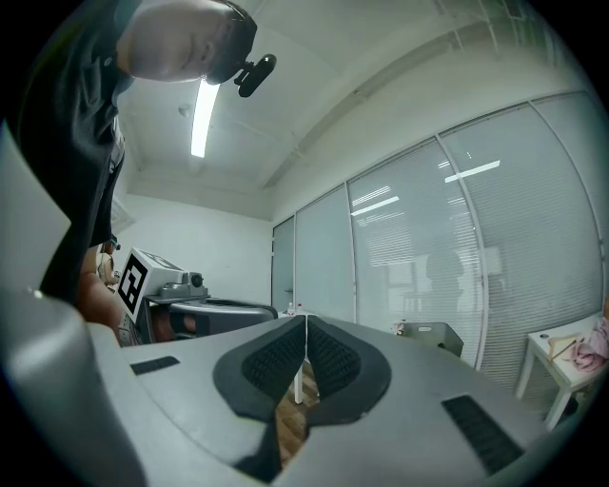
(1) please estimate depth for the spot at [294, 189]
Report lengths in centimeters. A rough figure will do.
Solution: It's 261 cm away.
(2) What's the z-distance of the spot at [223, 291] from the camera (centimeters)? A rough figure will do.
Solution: Somewhere near 241 cm.
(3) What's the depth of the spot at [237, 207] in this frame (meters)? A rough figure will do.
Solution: 2.85 m.
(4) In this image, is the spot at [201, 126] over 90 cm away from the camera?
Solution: Yes.
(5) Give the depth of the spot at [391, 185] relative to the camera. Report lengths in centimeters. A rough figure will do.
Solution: 119 cm or so.
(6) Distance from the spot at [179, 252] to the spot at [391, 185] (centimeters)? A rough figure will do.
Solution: Close to 328 cm.
